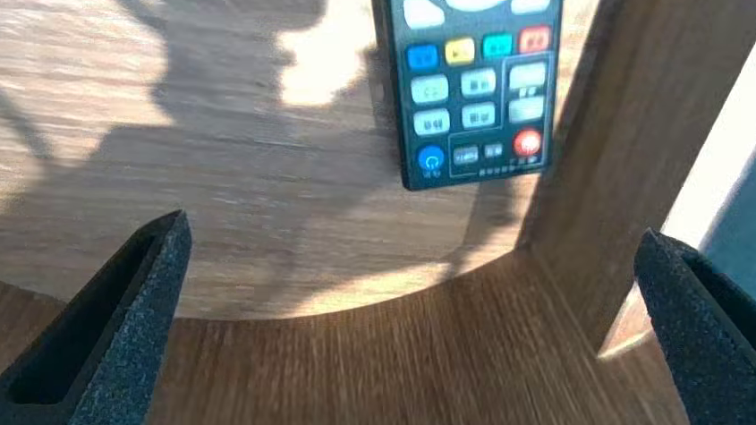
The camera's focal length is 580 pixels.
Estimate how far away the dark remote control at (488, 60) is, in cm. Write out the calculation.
True size ~ 5.2 cm
Endpoints: (387, 60), (557, 60)
Size in pixels = 557 - 387 = 170 px
Distance = focal length * true size / size in pixels = 580 * 5.2 / 170 = 17.7 cm
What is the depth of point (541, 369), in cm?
18.1
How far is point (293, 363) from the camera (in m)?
0.216
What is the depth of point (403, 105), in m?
0.178
